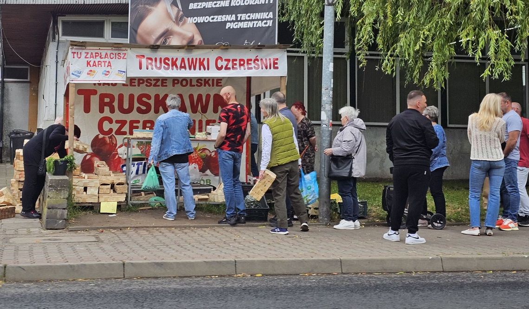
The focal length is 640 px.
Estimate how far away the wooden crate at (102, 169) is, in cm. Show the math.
Edge pixels: (93, 171), (111, 171)
Real size ≈ 30.1 cm
Size in pixels = 111 - 93 = 18 px
Distance = focal length × real size / size in pixels = 640 × 30.1 / 18 = 1070.2 cm
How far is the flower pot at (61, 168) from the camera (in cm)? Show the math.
Edge pixels: (60, 159), (60, 175)
Real size ≈ 24.0 cm
Size in pixels = 175 - 159 = 16 px
Distance = focal length × real size / size in pixels = 640 × 24.0 / 16 = 960.0 cm
